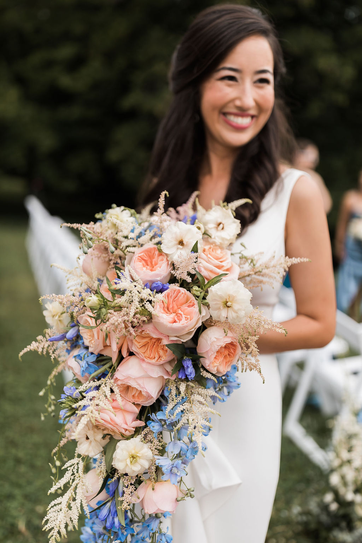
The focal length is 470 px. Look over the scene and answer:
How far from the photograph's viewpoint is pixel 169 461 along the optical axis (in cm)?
127

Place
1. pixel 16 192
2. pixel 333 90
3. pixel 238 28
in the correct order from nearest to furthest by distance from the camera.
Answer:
pixel 238 28 → pixel 333 90 → pixel 16 192

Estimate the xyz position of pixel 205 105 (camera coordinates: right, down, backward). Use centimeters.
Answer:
(11, -72, -204)

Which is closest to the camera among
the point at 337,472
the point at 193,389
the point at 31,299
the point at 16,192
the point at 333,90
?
the point at 193,389

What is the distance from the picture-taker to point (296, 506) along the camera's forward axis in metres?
3.24

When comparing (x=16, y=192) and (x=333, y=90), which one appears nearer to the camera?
(x=333, y=90)

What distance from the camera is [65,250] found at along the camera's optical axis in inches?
217

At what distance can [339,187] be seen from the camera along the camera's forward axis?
14.7m

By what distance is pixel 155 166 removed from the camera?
8.41ft

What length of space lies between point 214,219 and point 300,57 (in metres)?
13.1

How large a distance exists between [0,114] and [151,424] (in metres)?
15.6

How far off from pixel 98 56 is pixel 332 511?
1581 centimetres

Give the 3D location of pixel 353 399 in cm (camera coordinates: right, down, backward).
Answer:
(111, 82, -302)

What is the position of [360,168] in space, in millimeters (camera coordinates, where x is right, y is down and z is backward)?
(5629, -3251, -14766)

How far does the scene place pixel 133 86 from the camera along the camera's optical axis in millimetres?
14898

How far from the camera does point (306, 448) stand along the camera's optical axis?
400cm

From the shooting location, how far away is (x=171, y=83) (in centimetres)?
242

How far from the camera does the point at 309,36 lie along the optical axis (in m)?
12.6

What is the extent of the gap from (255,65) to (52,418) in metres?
3.60

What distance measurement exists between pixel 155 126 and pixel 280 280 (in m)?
15.2

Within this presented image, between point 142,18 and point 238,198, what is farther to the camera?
point 142,18

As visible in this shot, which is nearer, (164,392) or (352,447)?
(164,392)

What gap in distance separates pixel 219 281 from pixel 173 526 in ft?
3.21
